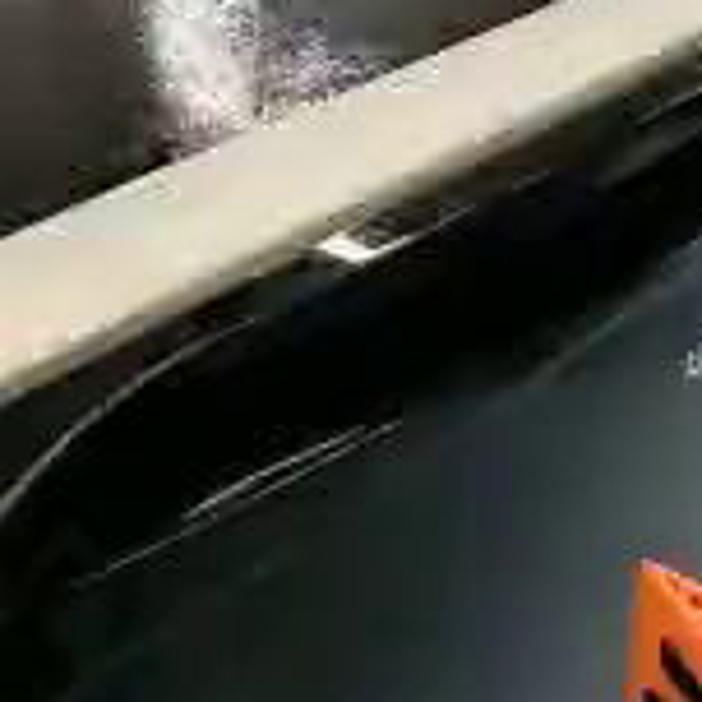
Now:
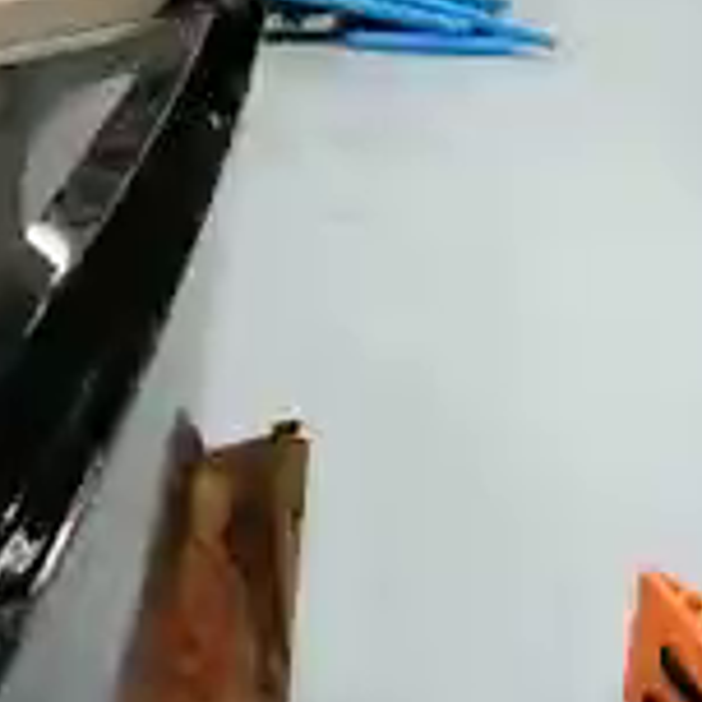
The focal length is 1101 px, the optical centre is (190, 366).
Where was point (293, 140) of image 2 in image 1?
hidden
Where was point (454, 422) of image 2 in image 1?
out of view
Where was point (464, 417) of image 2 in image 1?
out of view
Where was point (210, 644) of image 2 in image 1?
out of view
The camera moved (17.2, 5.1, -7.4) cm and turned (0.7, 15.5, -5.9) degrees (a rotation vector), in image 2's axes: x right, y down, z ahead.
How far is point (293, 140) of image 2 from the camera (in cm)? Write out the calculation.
Match in image 1: hidden, so can't triangulate
Estimated depth ~ 272.4 cm
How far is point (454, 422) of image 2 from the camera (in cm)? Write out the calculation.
Match in image 1: out of view, so can't triangulate
Estimated depth ~ 169.9 cm
